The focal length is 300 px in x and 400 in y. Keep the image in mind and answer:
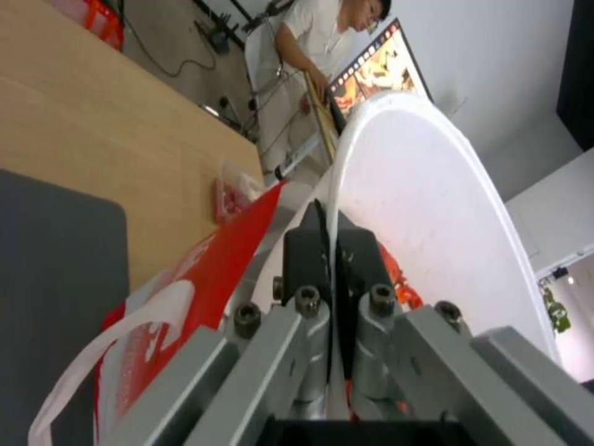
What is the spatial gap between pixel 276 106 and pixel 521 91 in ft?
12.497

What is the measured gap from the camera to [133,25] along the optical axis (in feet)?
6.687

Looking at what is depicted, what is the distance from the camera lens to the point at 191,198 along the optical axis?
1.875 ft

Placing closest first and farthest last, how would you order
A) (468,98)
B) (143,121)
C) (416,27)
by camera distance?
(143,121)
(416,27)
(468,98)

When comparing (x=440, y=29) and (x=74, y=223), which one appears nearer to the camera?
(x=74, y=223)

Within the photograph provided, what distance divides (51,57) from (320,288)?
54.8 cm

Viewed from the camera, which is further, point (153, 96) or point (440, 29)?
point (440, 29)

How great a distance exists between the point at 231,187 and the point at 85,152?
26.2cm

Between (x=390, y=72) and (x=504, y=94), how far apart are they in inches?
137.95

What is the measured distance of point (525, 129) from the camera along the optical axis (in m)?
4.261

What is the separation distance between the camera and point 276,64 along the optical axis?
1.928m

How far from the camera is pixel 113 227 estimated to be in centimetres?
42.0

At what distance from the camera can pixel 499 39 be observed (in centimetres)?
351.6

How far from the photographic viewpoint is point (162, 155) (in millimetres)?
552

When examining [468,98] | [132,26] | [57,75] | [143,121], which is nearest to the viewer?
[57,75]

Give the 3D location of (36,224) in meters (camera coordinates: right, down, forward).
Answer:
(-0.298, -0.001, 0.347)

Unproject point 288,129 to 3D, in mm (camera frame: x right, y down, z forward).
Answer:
(-38, -423, 1775)

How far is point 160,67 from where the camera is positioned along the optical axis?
2.092 m

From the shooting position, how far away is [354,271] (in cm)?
10.5

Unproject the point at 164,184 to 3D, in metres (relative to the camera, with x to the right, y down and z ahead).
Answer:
(-0.228, -0.055, 0.532)

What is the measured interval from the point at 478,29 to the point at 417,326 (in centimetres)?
424.5

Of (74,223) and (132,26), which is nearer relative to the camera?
(74,223)
